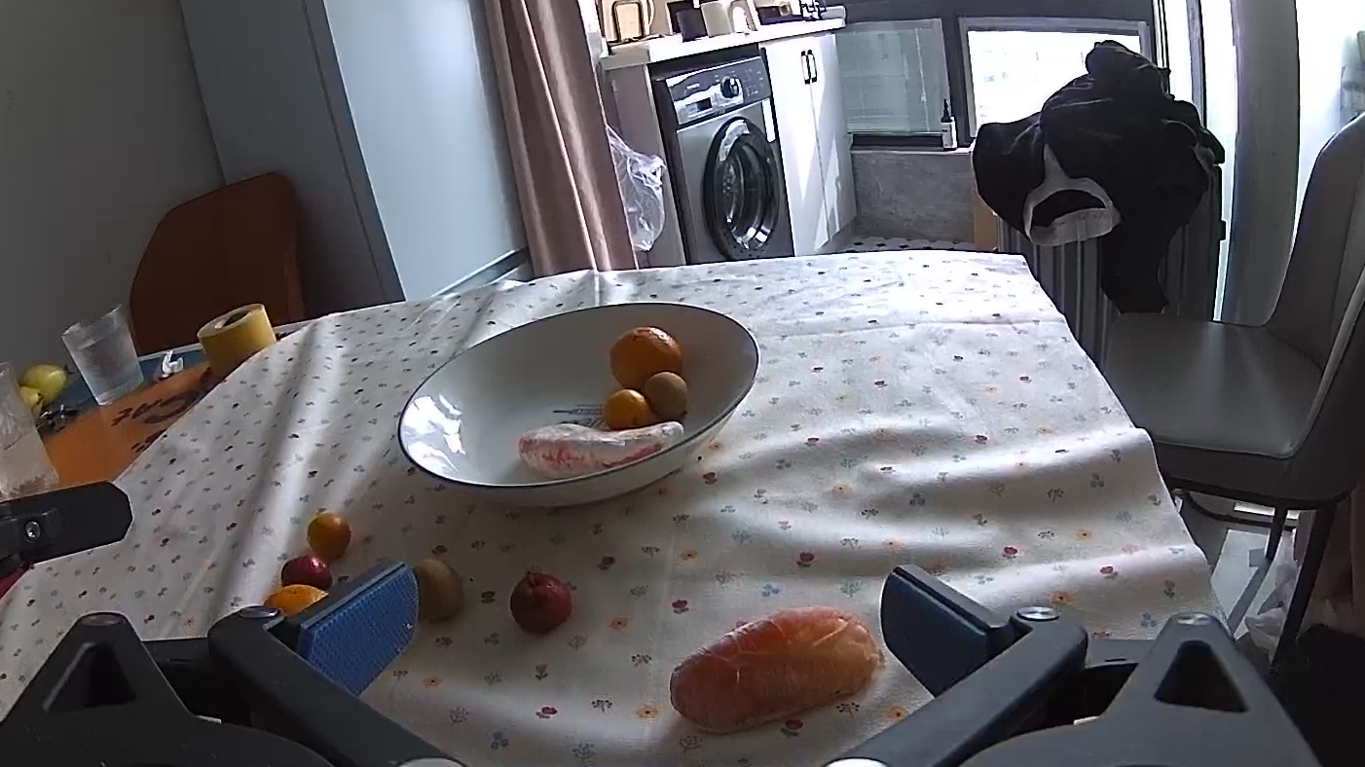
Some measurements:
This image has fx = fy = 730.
Prompt: Would pulling the peeled segment at column 784, row 663 toward the dark red fruit at column 540, row 602 mean dragging it to the left in the image? Format: JSON
Response: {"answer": "yes"}

Prompt: Shifting the peeled segment at column 784, row 663 which way, left or right in the camera view, would widen the horizontal gap between it and the dark red fruit at column 540, row 602? Format: JSON
Response: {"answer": "right"}

